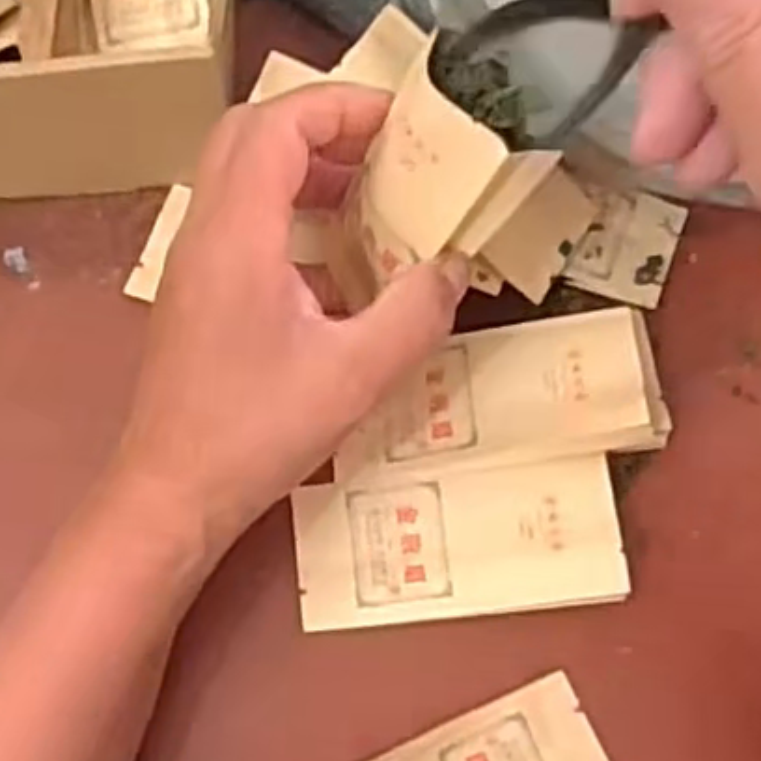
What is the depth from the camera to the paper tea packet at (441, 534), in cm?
40.3
